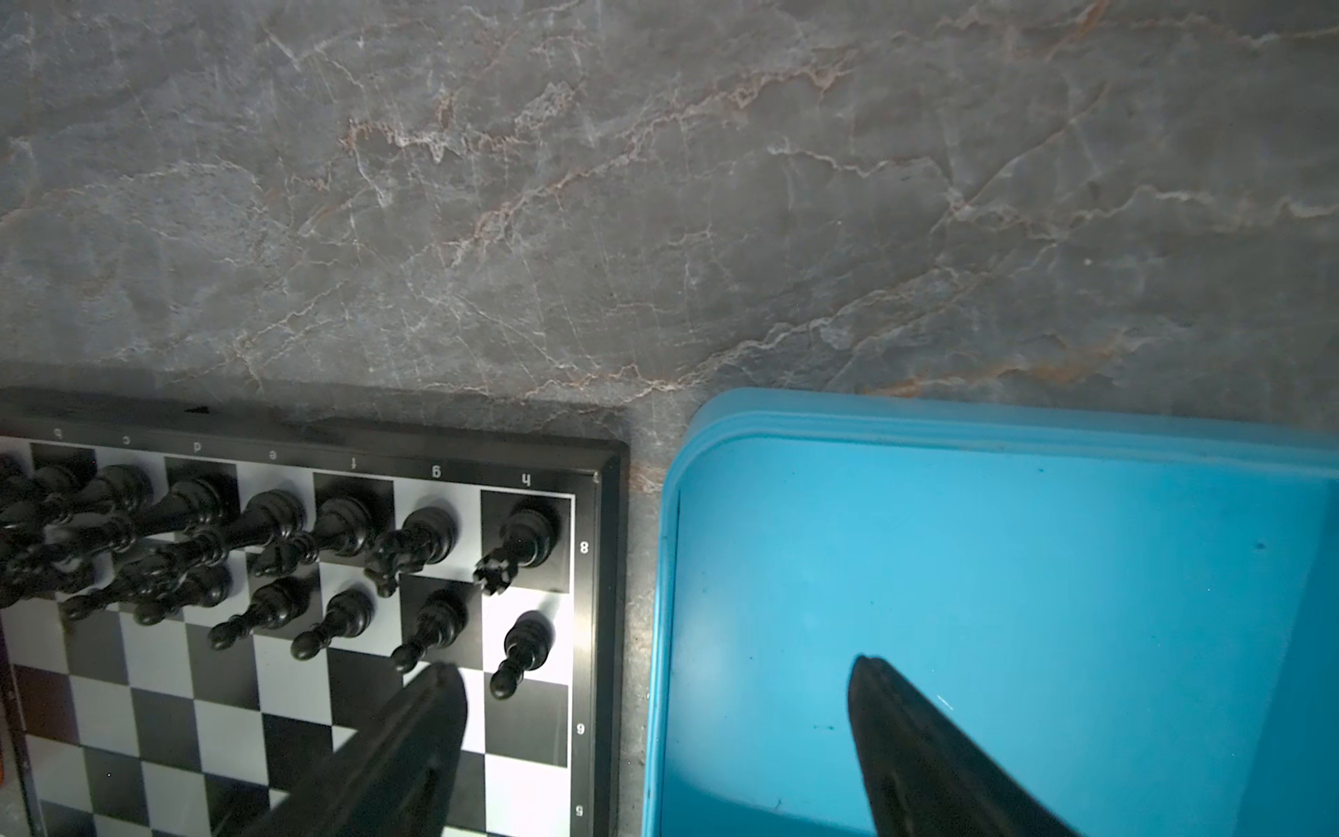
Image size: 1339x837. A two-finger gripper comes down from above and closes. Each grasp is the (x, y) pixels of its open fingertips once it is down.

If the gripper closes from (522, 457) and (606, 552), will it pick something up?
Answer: No

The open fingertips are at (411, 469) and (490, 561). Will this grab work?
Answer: No

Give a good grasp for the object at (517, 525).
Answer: [[485, 497], [569, 587]]

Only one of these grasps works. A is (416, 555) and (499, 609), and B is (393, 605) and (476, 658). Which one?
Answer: B

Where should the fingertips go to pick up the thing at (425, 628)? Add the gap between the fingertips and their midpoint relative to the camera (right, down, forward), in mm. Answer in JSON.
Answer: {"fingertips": [[388, 626], [485, 630]], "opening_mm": 36, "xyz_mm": [-74, 67, 159]}

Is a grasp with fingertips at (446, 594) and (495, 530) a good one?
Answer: No

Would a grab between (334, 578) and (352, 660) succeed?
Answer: Yes

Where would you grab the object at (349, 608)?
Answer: [[292, 567], [395, 669]]

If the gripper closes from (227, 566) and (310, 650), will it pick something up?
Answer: Yes

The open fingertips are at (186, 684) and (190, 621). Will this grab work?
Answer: No

